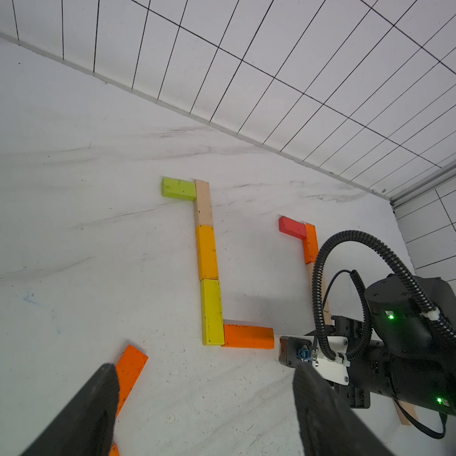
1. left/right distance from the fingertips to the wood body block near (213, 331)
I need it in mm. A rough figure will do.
right by 20
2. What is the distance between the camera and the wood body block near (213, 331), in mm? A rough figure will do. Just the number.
368
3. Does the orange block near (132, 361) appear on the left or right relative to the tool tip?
left
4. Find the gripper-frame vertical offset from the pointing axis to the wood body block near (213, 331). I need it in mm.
down by 201
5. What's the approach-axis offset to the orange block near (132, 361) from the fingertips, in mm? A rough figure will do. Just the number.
146
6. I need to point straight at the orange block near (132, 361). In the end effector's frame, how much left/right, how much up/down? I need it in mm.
left by 81; down by 185
